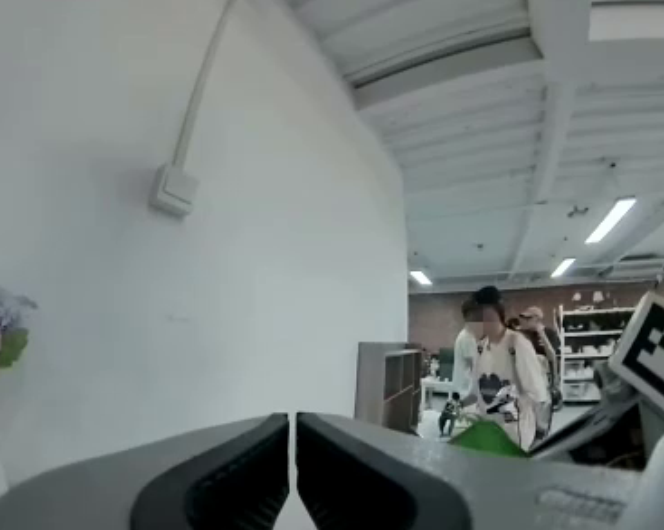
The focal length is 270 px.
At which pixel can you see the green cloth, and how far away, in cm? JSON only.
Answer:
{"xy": [487, 436], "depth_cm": 20.7}

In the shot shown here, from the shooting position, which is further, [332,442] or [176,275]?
[176,275]

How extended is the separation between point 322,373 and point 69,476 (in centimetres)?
101.2

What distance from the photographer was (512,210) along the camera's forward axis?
302.5cm

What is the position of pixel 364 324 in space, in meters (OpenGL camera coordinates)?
(0.169, -0.302, -1.375)

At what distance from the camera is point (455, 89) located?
1.389 metres

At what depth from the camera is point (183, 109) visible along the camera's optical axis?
56.7cm

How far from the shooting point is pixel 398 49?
4.460 feet

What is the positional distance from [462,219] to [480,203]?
0.385 m

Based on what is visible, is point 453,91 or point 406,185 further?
point 406,185

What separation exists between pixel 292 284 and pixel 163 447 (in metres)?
0.816

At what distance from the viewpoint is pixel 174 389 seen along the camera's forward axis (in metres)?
0.480

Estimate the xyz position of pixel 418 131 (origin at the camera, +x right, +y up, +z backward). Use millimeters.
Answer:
(686, 1033, -2007)

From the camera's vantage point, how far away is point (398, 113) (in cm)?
183.2

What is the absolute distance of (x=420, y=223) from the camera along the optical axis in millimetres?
3496

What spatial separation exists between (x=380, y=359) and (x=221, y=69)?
50.23 inches

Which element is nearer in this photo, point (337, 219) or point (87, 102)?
point (87, 102)

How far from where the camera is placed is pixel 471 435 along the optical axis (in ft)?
0.697
